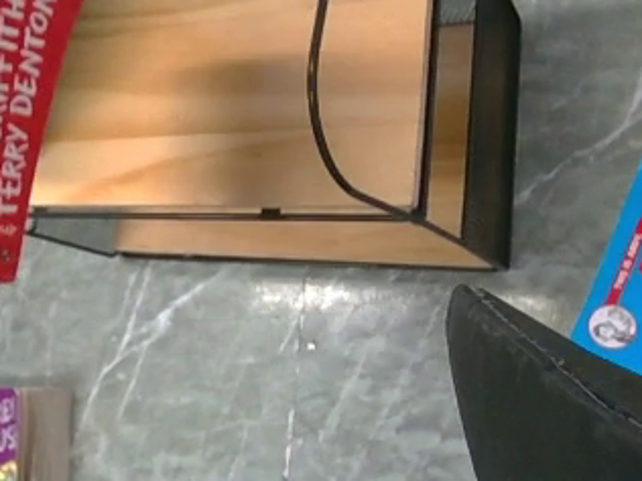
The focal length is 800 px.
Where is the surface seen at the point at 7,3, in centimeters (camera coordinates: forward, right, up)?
(27.2, -11.2, 8.5)

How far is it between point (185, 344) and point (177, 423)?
5.6 centimetres

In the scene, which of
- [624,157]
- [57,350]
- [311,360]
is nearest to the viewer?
[624,157]

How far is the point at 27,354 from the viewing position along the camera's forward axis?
2.080 feet

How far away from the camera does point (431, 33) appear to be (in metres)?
0.348

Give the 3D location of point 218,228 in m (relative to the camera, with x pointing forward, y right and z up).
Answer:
(0.564, -0.074, 0.009)

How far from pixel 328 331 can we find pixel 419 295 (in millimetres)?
66

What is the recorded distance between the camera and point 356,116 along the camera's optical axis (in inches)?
13.89

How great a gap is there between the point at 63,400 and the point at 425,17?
1.356 ft

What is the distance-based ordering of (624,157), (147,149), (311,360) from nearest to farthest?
(147,149) < (624,157) < (311,360)

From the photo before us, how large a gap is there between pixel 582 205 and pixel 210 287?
0.835 feet

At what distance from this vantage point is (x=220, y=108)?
1.264 feet

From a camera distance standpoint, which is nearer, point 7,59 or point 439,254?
point 7,59

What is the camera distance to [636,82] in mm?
471

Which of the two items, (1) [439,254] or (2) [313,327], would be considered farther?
(2) [313,327]

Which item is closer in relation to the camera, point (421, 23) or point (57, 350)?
point (421, 23)

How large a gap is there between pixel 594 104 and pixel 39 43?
1.069 ft

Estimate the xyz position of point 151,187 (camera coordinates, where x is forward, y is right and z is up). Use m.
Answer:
(0.397, -0.086, 0.027)

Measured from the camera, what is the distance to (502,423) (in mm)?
122

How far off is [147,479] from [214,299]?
0.138 metres

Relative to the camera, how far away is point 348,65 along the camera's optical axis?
0.359 meters

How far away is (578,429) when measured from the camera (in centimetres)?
9.5

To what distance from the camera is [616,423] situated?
3.42 inches
